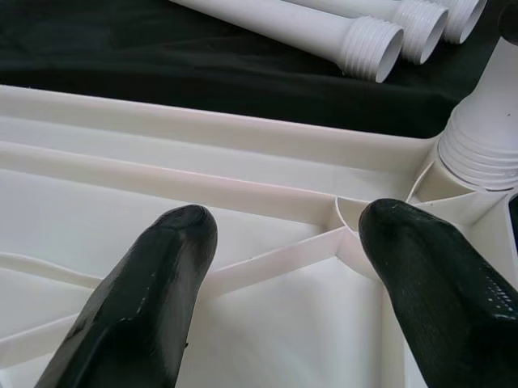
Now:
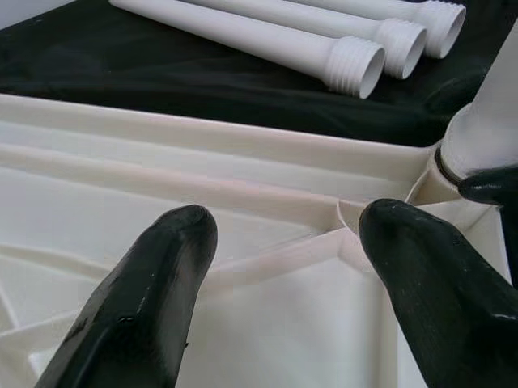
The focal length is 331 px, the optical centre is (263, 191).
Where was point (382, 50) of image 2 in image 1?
[401, 32]
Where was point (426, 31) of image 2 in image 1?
[447, 12]
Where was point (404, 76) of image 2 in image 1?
[421, 61]
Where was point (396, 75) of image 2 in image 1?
[414, 60]
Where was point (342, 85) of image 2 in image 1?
[358, 69]
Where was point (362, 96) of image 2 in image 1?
[377, 81]
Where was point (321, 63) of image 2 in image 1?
[336, 45]
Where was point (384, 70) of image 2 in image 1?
[401, 54]
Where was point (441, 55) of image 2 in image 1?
[460, 40]
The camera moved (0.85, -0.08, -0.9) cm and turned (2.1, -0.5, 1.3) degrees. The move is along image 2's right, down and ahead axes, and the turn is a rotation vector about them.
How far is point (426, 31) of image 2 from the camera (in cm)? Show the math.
Same point in image 1: (447, 12)
Lens distortion: small
Corrected for the turn = (447, 12) rotated by (-2.1, 0.5, -1.3) degrees = (443, 23)
Parallax in x = 443 − 426 = 17 px
Pixels from centre = 443 − 263 = 180 px
Depth = (focal length × move right − pixels from centre × move ahead) ÷ parallax = (331 × 0.85 − 180 × (-0.9)) ÷ 17 = (281.35 − (-162)) ÷ 17 = 443.35 ÷ 17 = 26.1 cm
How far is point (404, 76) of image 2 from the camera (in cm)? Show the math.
Same point in image 1: (421, 61)
Lens distortion: small
Corrected for the turn = (421, 61) rotated by (-2.1, 0.5, -1.3) degrees = (420, 71)
Parallax in x = 420 − 404 = 16 px
Pixels from centre = 420 − 263 = 157 px
Depth = (focal length × move right − pixels from centre × move ahead) ÷ parallax = (331 × 0.85 − 157 × (-0.9)) ÷ 16 = (281.35 − (-141.3)) ÷ 16 = 422.65 ÷ 16 = 26.4 cm
